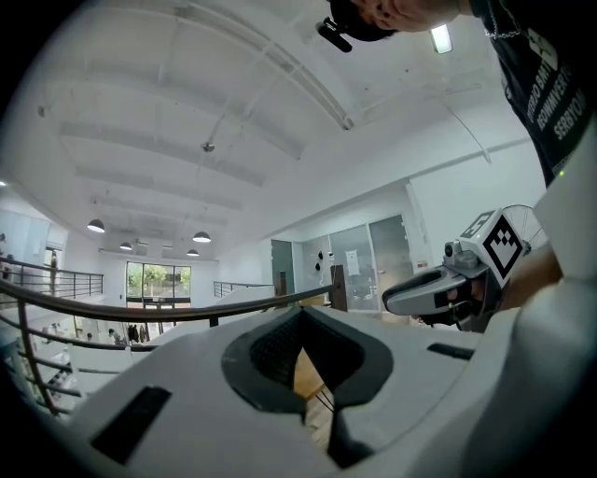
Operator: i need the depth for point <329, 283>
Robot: about 175.2 in
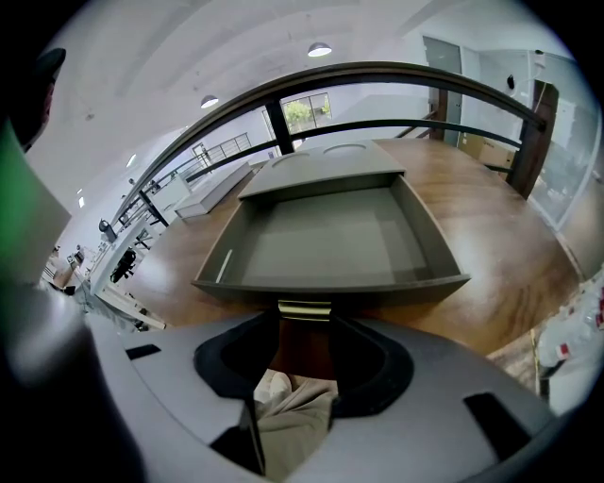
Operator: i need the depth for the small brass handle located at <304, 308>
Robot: about 3.2 in
